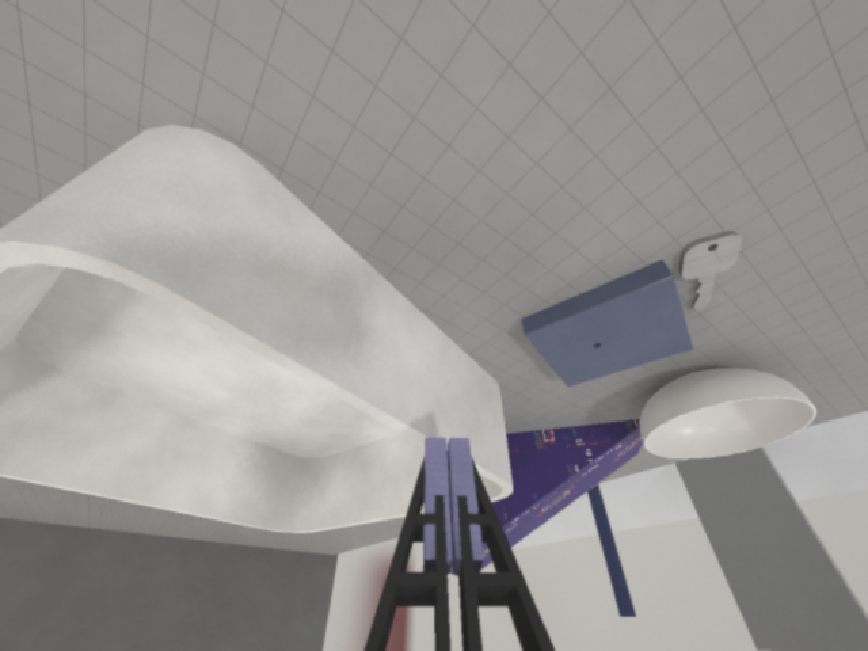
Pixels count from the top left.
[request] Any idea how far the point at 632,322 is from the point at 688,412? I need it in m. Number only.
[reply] 0.074
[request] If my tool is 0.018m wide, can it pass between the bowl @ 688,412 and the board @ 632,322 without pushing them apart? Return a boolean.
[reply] true
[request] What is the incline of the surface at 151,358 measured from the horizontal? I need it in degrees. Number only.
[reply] 0
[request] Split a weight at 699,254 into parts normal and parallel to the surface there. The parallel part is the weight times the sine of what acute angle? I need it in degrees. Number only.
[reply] 1
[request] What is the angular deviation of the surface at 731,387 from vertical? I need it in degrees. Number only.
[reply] 9
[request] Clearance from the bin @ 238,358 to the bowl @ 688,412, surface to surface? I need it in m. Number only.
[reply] 0.091
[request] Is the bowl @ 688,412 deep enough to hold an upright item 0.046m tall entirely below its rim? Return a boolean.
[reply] false
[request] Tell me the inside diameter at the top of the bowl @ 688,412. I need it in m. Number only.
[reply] 0.088
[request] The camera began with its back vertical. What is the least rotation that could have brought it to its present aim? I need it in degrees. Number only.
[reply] 41
